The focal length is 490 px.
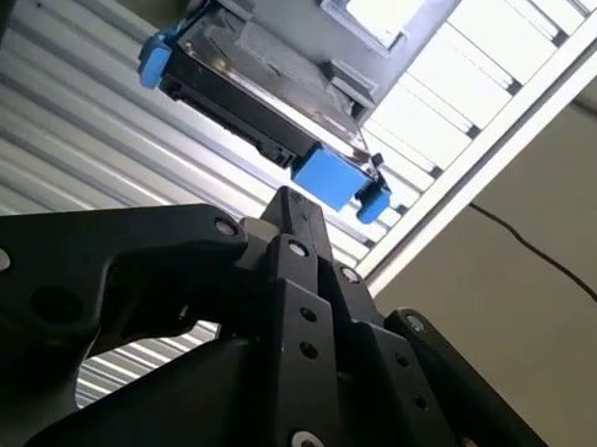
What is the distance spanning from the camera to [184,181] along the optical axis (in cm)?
37.9

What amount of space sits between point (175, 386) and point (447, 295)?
1.48 meters

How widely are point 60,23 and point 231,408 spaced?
0.33 metres

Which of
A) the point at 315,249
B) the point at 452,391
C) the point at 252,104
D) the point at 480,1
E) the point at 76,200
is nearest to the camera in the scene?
the point at 452,391

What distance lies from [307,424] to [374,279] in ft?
1.22

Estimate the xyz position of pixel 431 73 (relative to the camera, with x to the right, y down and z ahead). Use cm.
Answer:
(9.2, -10.4, 34.3)

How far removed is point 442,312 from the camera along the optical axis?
149.8 cm

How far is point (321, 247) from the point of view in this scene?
0.13 meters

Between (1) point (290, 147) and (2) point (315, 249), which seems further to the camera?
(1) point (290, 147)

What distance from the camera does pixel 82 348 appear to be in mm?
68

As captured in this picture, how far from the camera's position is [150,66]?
0.17m

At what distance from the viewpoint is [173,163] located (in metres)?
0.37

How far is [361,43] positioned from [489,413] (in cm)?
27.5

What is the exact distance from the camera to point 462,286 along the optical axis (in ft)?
4.75

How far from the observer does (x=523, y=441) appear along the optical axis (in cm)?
8.9

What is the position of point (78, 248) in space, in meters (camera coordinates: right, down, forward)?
(-0.037, 0.004, 0.080)

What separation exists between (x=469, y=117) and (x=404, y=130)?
0.05m

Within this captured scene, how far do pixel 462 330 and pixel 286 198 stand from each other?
59.76 inches

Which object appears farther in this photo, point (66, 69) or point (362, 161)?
point (66, 69)

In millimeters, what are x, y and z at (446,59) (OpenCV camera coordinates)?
(101, -112, 338)

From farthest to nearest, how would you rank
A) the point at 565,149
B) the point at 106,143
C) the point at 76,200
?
1. the point at 565,149
2. the point at 76,200
3. the point at 106,143

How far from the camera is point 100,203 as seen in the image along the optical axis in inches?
15.21

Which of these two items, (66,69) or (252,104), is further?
(66,69)
